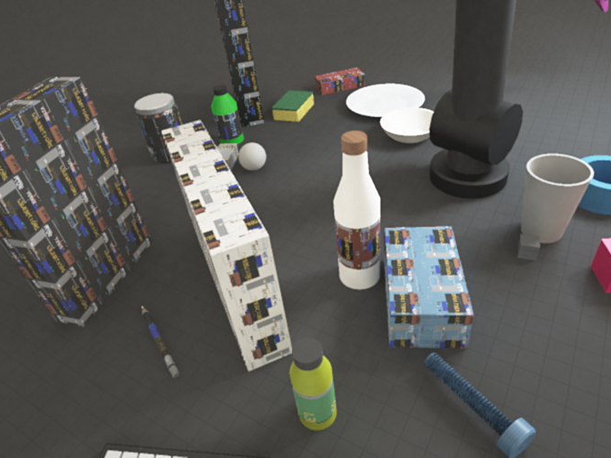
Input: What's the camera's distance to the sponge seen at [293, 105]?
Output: 109.2 cm
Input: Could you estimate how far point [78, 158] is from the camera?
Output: 60.9 cm
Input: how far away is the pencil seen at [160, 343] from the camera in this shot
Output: 60.1 cm
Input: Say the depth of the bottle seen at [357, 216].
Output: 56.6 cm
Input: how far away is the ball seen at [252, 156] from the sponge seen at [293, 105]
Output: 25.7 cm
